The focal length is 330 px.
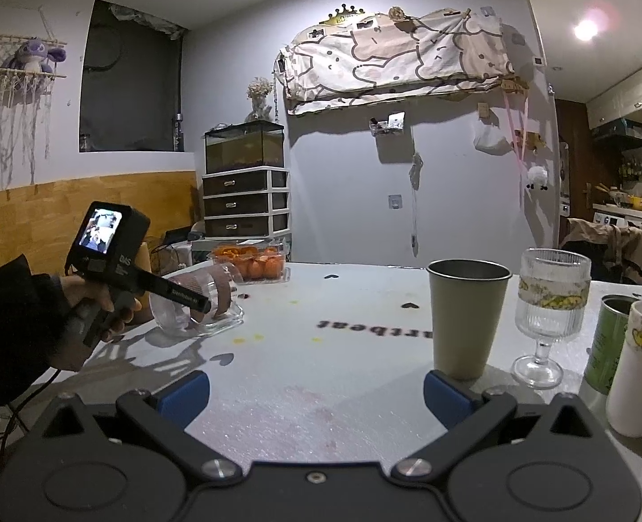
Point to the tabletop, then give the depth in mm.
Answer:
[356, 382], 295 mm

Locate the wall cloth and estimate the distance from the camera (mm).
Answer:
(395, 72), 1138 mm

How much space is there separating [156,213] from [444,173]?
1.262 metres

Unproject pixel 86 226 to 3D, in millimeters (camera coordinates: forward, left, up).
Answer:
(274, 237, 41)

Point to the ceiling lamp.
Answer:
(586, 29)

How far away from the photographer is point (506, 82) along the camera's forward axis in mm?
974

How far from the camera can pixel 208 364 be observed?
34.2 cm

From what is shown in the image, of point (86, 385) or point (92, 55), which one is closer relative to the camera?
point (86, 385)

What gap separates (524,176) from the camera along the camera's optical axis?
1.056 metres

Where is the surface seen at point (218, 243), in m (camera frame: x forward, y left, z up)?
(1.318, 0.418, 0.076)

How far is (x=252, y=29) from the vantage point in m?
1.360

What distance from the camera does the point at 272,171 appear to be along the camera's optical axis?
4.280ft

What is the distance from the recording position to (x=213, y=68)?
1482 mm

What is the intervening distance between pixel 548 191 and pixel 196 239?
58.40 inches

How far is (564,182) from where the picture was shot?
8.477ft

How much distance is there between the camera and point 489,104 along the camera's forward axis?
1.052 meters

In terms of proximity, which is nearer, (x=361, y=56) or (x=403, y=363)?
(x=403, y=363)

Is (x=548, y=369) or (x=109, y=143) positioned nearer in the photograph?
(x=548, y=369)

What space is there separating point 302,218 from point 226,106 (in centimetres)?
70.8

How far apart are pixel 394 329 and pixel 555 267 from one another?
0.225m
